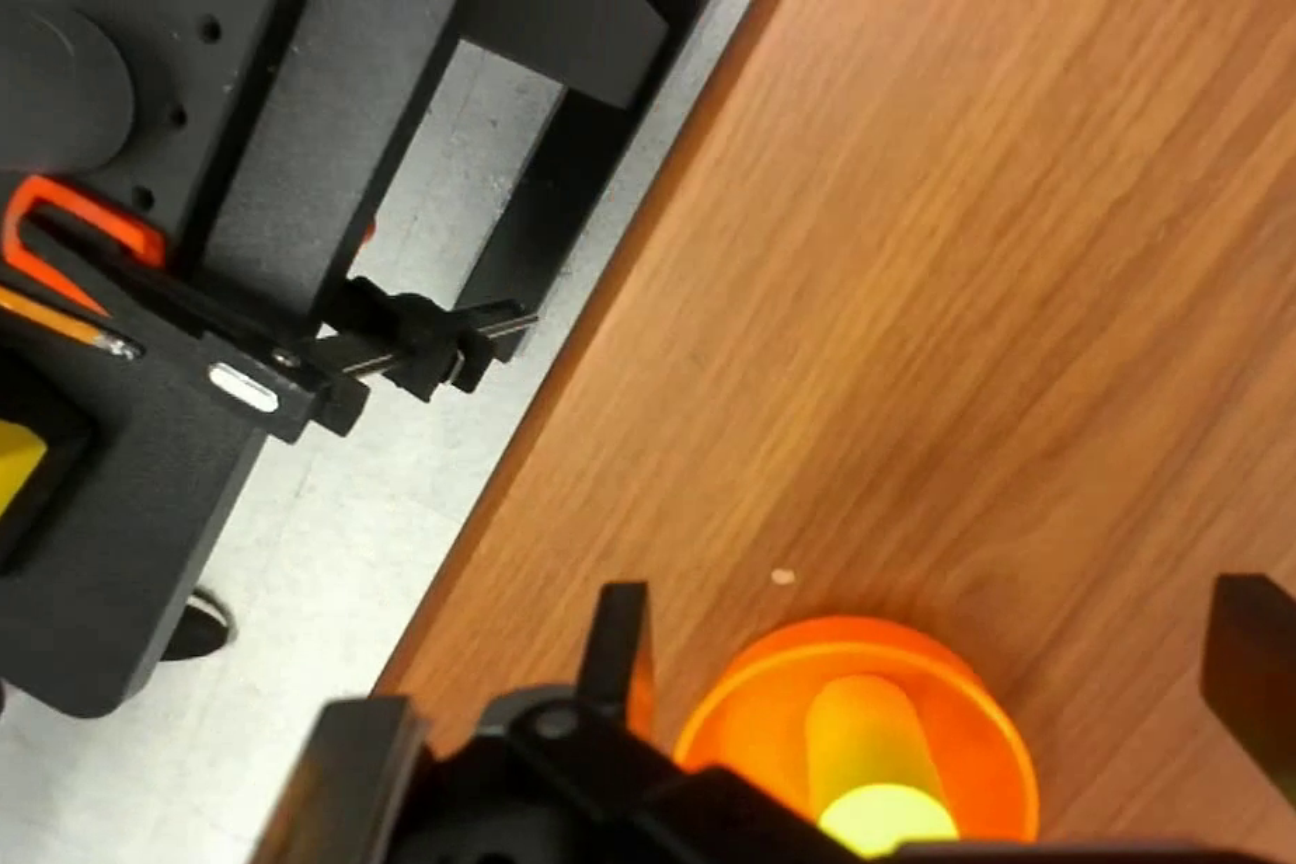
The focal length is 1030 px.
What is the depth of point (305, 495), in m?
1.145
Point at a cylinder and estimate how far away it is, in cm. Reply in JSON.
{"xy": [877, 765], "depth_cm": 20.4}
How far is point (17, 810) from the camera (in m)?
1.278
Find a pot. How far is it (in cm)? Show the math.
Position in the image: (749, 702)
Opposite edges: (729, 663), (1038, 816)
Span in the image = √((1038 − 729)² + (816 − 663)²) = 345 px
Actual span ≈ 8.5 cm
Depth = focal length × actual span ÷ span in the image = 1030 × 8.5 ÷ 345 = 25.4 cm
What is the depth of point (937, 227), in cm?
23.8
